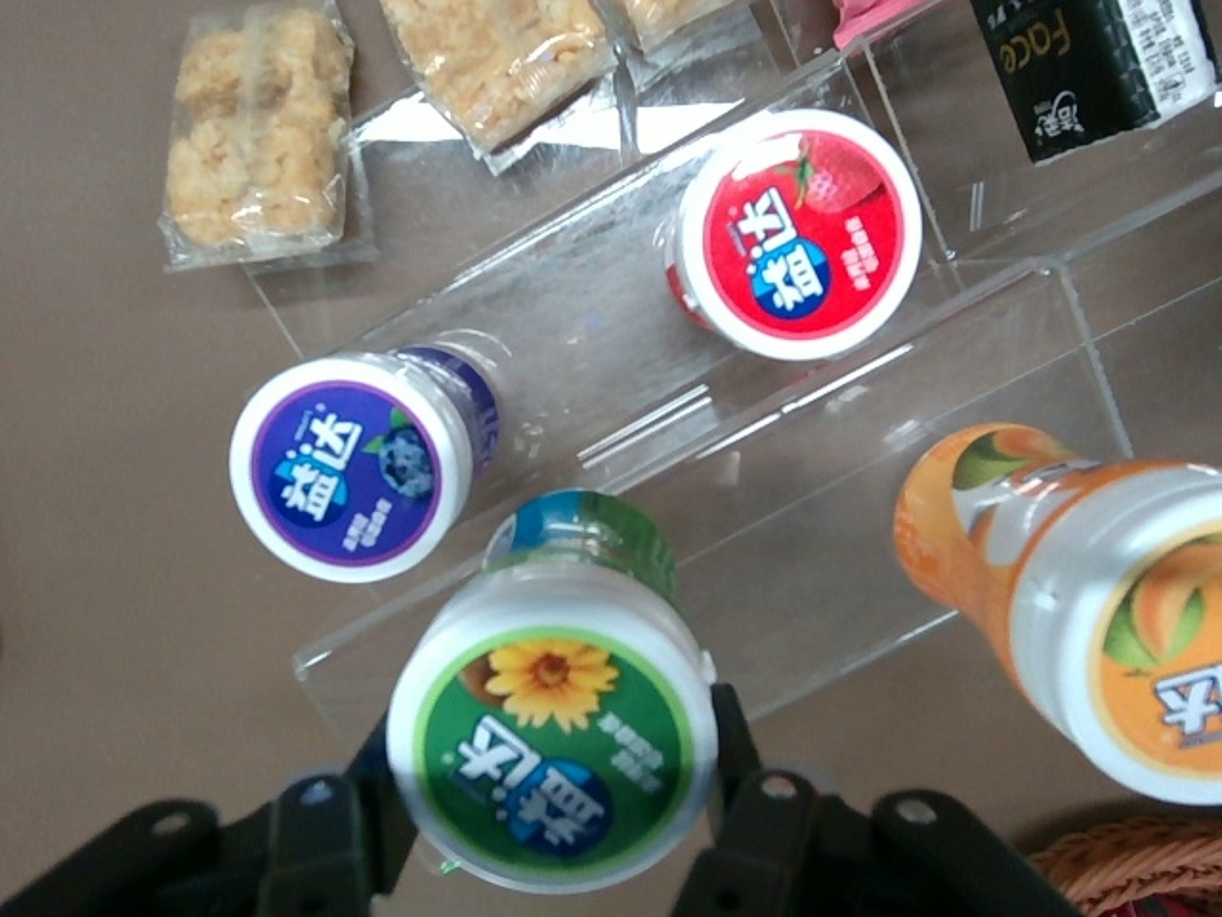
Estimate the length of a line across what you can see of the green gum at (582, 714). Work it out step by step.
Physical span ≈ 5.4 cm
Endpoints: (441, 612), (705, 804)
Span in the image = sqrt((705 - 441)^2 + (804 - 612)^2) = 326 px
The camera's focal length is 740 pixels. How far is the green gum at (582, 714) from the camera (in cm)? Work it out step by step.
Depth = focal length * physical span / span in the image = 740 * 5.4 / 326 = 12.3 cm
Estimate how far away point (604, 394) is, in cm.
33.7
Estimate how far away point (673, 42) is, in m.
0.301
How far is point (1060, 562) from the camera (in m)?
0.124
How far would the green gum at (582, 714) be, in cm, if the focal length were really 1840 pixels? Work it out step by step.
Depth = focal length * physical span / span in the image = 1840 * 5.4 / 326 = 30.5 cm
